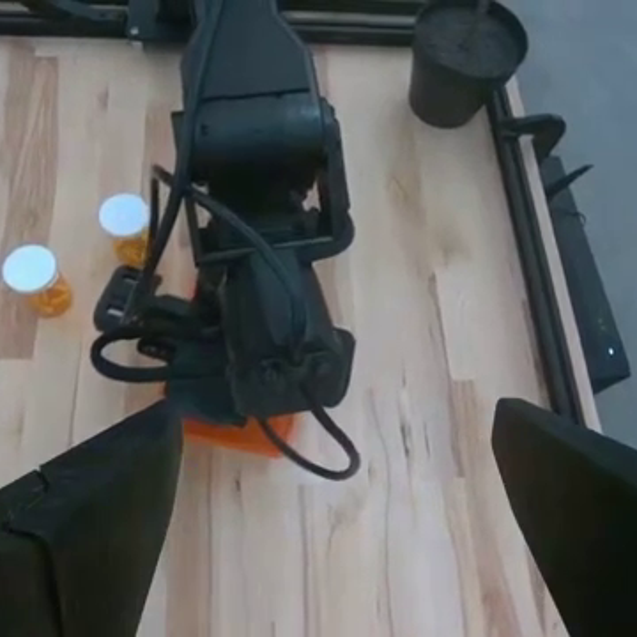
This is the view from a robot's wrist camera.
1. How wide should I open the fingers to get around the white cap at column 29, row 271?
about 1.8 in
